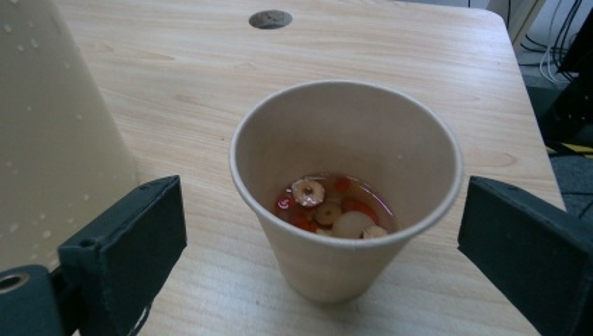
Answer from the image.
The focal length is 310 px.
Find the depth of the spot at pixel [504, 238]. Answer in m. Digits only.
0.073
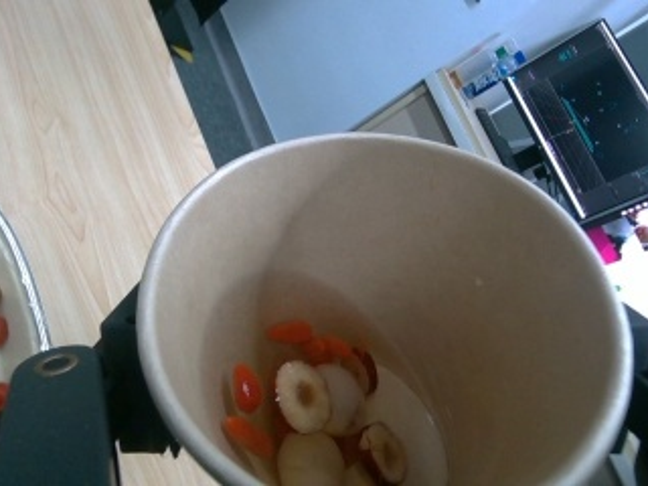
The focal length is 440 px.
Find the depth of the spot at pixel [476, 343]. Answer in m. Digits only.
0.105
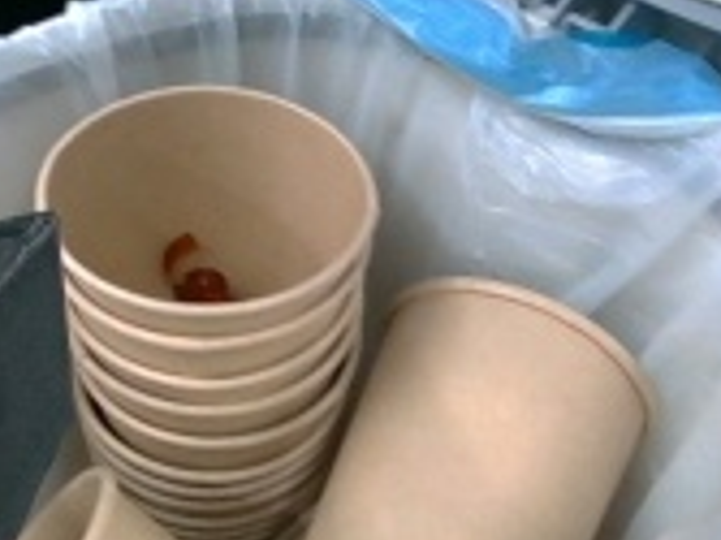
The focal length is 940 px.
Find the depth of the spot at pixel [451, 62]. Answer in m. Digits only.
0.221
